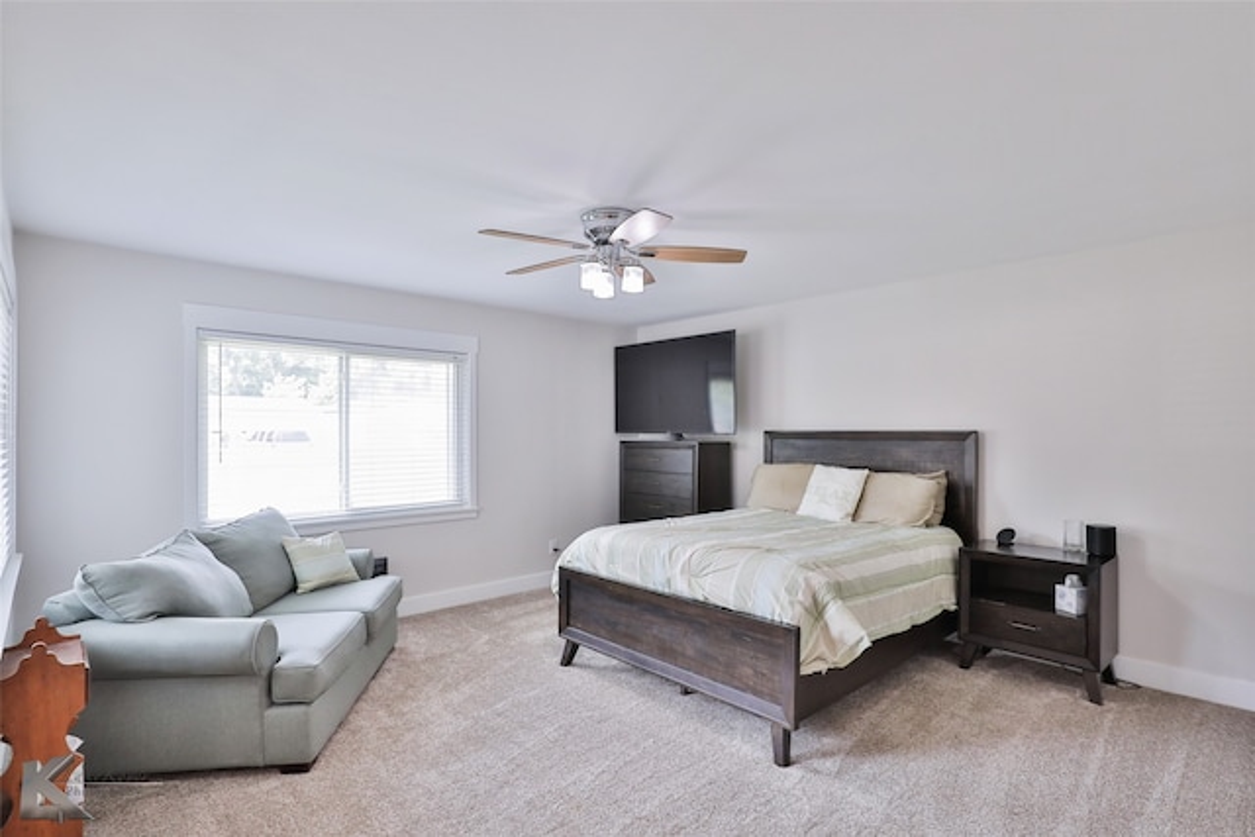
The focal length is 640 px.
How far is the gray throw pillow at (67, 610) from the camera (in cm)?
251.0
